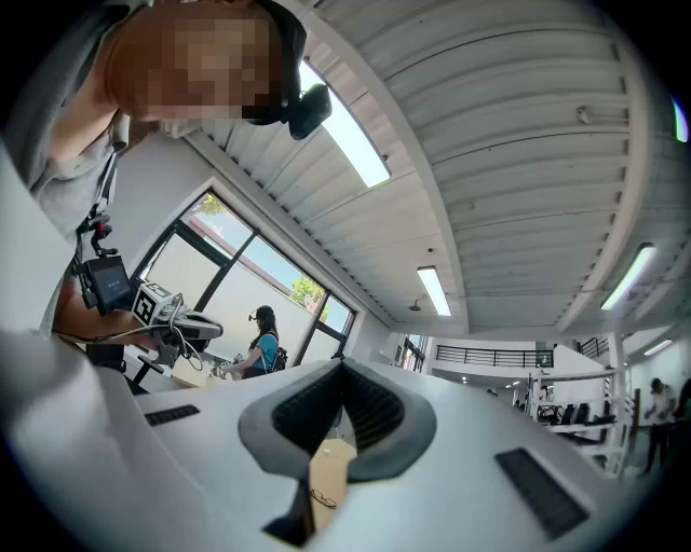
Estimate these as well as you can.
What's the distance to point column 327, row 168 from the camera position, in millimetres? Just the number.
1414
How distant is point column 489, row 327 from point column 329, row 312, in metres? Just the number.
3.225
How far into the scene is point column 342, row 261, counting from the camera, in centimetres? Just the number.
268.3
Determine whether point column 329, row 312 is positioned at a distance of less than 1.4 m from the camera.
no
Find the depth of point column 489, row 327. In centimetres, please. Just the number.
253.2
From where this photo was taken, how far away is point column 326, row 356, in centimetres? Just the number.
295.8
